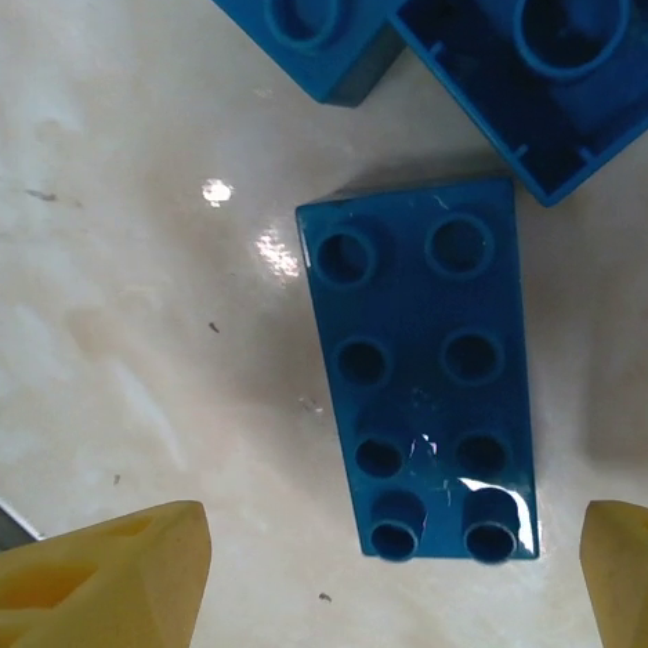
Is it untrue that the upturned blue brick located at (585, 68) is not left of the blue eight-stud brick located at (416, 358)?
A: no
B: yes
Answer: A
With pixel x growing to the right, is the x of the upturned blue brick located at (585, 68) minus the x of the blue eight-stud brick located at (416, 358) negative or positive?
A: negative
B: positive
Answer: B
